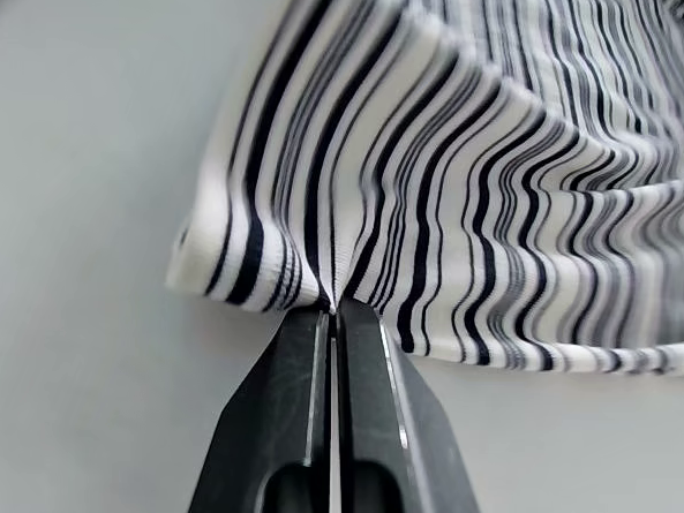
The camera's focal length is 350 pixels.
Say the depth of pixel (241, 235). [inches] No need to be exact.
3 in
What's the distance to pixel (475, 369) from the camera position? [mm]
125 mm
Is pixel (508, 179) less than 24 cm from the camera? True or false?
true
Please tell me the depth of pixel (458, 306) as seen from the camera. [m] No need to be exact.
0.12 m
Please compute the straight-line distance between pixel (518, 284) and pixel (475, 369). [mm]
34 mm
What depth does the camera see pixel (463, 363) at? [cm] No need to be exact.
12 cm
